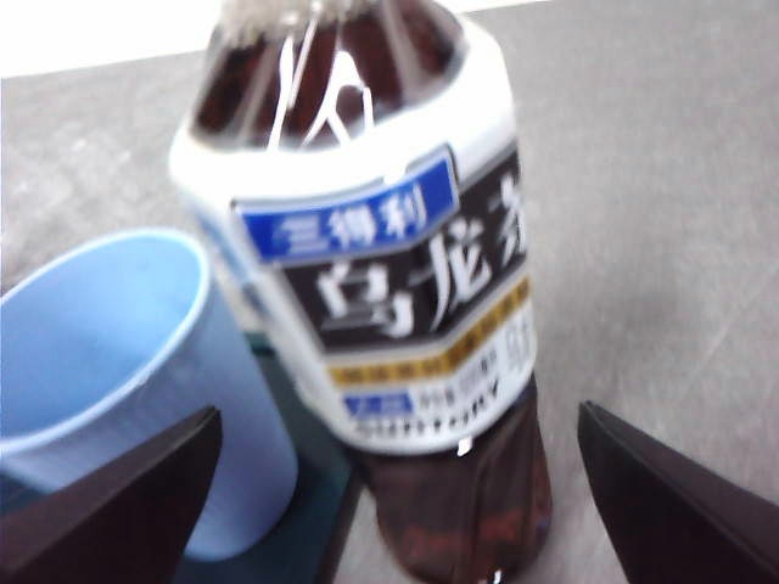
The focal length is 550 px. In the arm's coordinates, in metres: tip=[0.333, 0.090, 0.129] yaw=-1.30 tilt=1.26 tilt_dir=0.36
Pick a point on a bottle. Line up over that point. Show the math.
Bottle: at (345, 163)
Where the gripper would land: (403, 422)
Offset right in the picture ≈ 0.009 m, ignoring height (the point only appears left of the landing spot because of the viewpoint)
Offset up in the picture ≈ -0.005 m, ignoring height (the point only appears above the landing spot because of the viewpoint)
Picture right, in the arm's axes = (cos(yaw), sin(yaw)) = (cos(-1.30), sin(-1.30)) = (0.267, -0.964)
Picture up, in the arm's axes = (-sin(yaw), cos(yaw)) = (0.964, 0.267)
Move = offset right × picture right + offset up × picture up = 0.009 × (0.267, -0.964) + (-0.005) × (0.964, 0.267) = (-0.002, -0.010) m
Target = tip + move = (0.333, 0.090) + (-0.002, -0.010) = (0.331, 0.080) m
Distance to move = √((-0.002)² + (-0.010)²) = 0.010 m
Already lined up (within 0.02 m)? 0.010 < 0.02, so yes
